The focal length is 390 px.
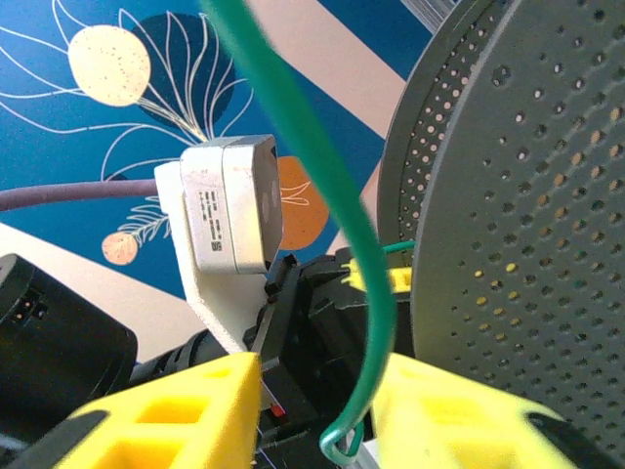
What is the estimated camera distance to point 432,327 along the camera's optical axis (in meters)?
0.086

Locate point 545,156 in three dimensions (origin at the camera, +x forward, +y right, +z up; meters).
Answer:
(0.070, 0.043, 0.014)

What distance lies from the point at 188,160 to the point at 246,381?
0.067 metres

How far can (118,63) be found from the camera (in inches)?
20.70

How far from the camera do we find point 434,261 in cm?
8.0

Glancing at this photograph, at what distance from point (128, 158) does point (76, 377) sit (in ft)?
1.584

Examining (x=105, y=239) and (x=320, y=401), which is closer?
(x=320, y=401)

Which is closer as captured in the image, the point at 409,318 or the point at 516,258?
the point at 516,258

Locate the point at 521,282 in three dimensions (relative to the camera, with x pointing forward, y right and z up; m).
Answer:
(0.080, 0.044, -0.010)

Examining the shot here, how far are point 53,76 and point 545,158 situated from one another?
609 mm

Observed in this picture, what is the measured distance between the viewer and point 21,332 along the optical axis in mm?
125

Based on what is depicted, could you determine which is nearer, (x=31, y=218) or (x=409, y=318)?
(x=409, y=318)

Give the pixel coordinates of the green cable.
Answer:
(322, 167)

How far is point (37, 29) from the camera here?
1.595 feet

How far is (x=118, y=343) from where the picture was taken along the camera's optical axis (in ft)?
0.507

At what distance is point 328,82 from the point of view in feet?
2.096

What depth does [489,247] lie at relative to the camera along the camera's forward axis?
0.078 meters

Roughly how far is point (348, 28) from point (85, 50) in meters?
0.396
